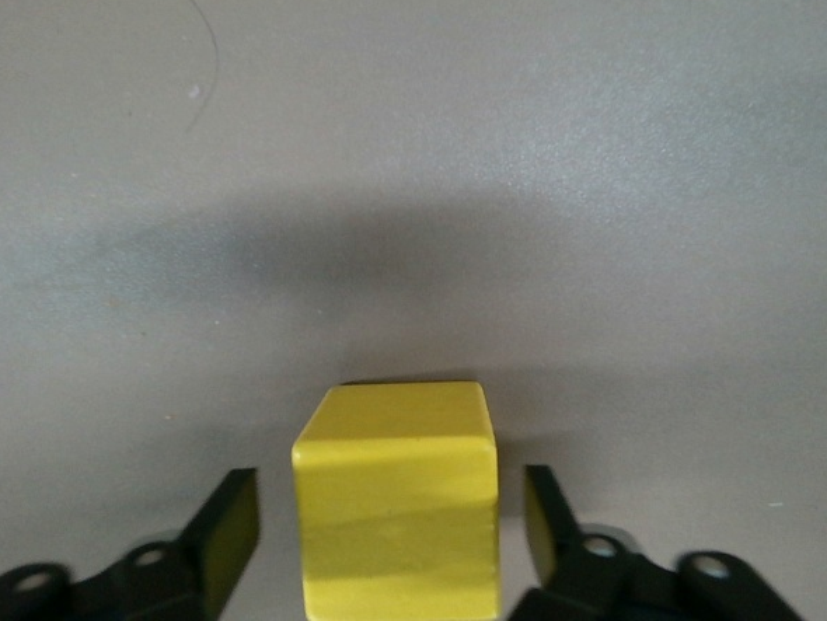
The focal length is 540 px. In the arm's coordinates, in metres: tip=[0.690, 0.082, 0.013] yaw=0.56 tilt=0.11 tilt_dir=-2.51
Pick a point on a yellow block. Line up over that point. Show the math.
Yellow block: at (393, 460)
Where the gripper would land: (391, 484)
Error right in the picture ≈ 0.007 m
Error up in the picture ≈ 0.024 m
Picture right, in the arm's axes = (cos(yaw), sin(yaw)) = (cos(0.56), sin(0.56)) = (0.847, 0.531)
Picture up, in the arm's axes = (-sin(yaw), cos(yaw)) = (-0.531, 0.847)
Move = error right × picture right + error up × picture up = 0.007 × (0.847, 0.531) + 0.024 × (-0.531, 0.847) = (-0.007, 0.024) m
New position = tip + move = (0.690, 0.082) + (-0.007, 0.024) = (0.683, 0.106) m
Length of the move = √((-0.007)² + 0.024²) = 0.025 m
Lined up to begin with (within 0.02 m)? 0.025 ≥ 0.02, so no
